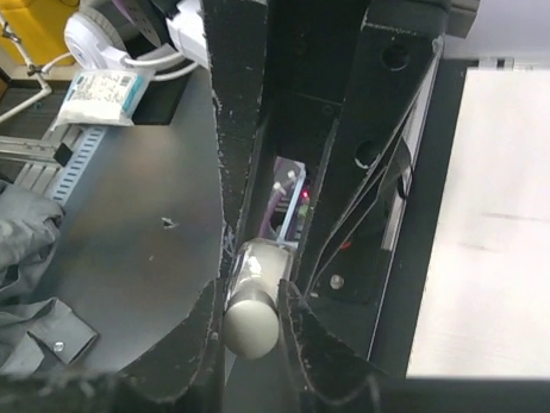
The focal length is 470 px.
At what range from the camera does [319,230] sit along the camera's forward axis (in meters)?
0.167

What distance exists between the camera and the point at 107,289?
1.828 feet

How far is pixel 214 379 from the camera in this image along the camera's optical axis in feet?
0.258

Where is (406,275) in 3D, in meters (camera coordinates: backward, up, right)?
(-0.476, -0.071, 0.134)

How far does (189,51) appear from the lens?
47.8 centimetres

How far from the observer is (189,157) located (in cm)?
64.3

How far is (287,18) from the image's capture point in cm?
14.9

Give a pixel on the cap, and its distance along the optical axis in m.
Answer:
[254, 326], 0.120 m

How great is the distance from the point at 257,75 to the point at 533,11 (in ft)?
1.889

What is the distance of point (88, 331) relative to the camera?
0.523 meters

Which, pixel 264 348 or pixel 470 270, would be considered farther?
pixel 470 270

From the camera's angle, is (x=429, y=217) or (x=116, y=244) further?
(x=116, y=244)

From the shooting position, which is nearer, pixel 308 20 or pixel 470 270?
pixel 308 20

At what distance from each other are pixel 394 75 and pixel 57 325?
52.6cm

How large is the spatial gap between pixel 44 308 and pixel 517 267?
525mm

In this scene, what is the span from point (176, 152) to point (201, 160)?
0.148 ft

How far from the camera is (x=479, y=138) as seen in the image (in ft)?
1.782

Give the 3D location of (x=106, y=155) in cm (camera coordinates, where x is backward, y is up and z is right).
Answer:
(-69.4, 7.7, -25.3)
